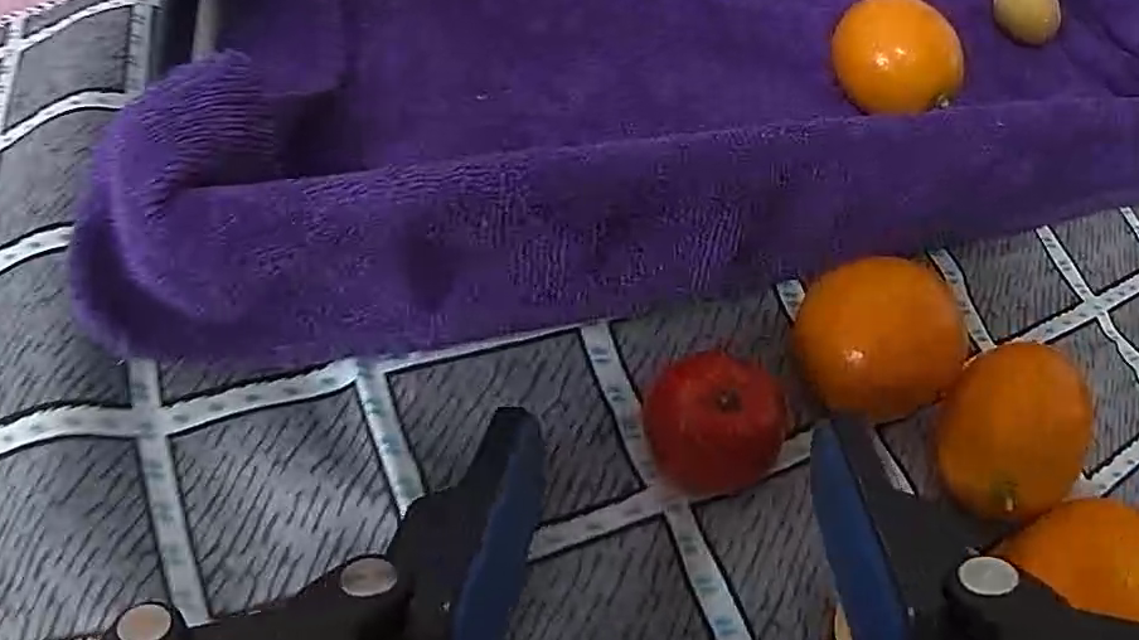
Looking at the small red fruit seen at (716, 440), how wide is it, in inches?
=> About 0.9in.
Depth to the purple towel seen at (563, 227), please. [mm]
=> About 121mm.
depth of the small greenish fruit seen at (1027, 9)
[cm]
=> About 23.0cm.
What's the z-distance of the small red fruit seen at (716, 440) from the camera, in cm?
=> About 11.8cm.
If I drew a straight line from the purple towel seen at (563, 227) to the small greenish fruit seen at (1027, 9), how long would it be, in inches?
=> About 7.4in.
